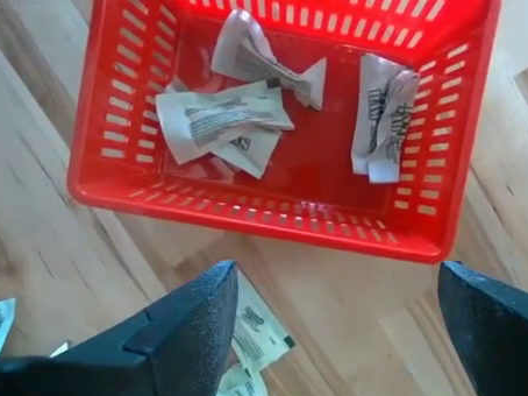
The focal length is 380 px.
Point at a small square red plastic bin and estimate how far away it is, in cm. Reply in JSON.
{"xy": [313, 204], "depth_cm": 20.1}
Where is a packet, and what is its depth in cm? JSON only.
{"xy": [245, 62], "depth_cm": 18.5}
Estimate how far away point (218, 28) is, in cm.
19.4
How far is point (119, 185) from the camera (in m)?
0.159
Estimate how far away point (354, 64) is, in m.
0.200
